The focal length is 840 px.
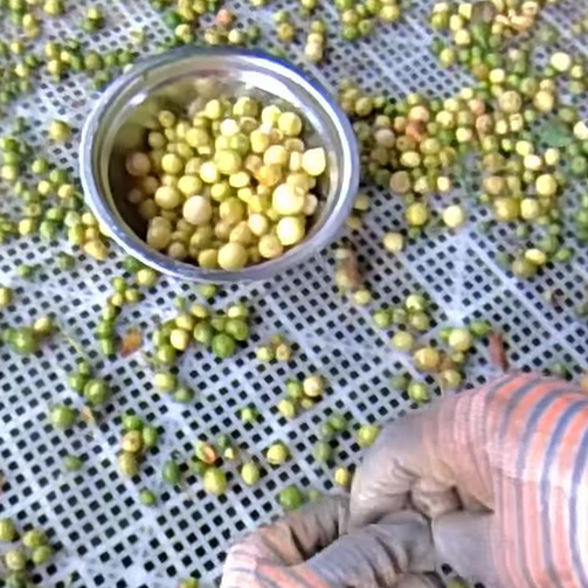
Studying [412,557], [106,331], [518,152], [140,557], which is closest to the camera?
[412,557]

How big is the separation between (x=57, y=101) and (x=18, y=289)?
0.447 feet

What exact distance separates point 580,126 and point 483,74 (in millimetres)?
72

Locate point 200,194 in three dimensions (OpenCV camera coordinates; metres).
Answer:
(-0.055, -0.058, 0.485)

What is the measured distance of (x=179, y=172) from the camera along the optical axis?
0.492 metres

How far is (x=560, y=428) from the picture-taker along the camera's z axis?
297 millimetres

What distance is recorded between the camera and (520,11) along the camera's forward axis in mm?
602

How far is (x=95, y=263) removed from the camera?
492 millimetres

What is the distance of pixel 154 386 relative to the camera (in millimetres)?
459

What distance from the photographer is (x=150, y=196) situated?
19.20 inches

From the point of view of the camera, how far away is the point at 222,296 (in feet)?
1.615

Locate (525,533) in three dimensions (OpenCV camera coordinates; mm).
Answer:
(77, 81, 294)

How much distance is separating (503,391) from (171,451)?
200mm

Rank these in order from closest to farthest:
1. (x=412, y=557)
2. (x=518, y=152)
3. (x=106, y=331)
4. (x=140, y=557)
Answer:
(x=412, y=557), (x=140, y=557), (x=106, y=331), (x=518, y=152)

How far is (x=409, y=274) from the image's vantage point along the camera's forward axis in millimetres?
509

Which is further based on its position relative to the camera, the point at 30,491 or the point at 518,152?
the point at 518,152

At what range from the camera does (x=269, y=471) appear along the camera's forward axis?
445 mm

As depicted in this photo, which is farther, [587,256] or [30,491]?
[587,256]

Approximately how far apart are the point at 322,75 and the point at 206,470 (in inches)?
11.09

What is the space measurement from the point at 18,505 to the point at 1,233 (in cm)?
16.3

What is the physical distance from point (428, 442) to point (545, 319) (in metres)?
0.211

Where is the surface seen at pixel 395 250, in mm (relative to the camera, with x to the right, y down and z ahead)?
(60, -26, 515)

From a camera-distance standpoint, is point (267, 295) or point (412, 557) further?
point (267, 295)
